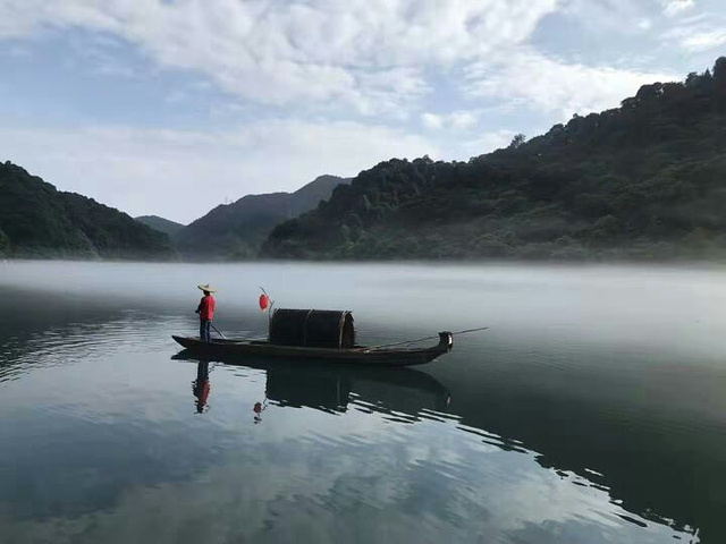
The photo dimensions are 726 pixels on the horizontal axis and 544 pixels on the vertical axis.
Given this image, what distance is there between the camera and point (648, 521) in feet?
43.5

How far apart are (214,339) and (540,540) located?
81.5ft

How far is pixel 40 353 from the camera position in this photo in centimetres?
3231

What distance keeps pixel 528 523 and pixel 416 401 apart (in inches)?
443

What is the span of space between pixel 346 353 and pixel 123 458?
15.0 metres

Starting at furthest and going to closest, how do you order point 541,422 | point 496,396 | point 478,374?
point 478,374
point 496,396
point 541,422

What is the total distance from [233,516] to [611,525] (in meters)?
8.75

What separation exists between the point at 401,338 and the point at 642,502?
28.5m

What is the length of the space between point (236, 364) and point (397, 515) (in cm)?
2009

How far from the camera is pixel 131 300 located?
70938mm

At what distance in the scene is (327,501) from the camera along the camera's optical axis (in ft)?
44.4

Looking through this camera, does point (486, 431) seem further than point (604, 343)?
No

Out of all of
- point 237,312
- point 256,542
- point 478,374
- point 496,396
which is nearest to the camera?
point 256,542

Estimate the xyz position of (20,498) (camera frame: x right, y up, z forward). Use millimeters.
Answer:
(-8096, -5357, 13156)

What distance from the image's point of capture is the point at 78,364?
29.3m

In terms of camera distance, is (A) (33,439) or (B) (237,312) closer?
(A) (33,439)

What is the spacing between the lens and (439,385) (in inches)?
1062

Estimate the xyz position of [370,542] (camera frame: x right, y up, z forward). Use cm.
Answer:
(15, -568, 1166)

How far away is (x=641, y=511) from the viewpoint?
1373 centimetres

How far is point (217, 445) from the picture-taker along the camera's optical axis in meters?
17.2

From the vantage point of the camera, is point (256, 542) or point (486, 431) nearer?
point (256, 542)

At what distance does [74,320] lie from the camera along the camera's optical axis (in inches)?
1941

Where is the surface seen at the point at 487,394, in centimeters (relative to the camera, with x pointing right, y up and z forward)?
(563, -558, 2519)
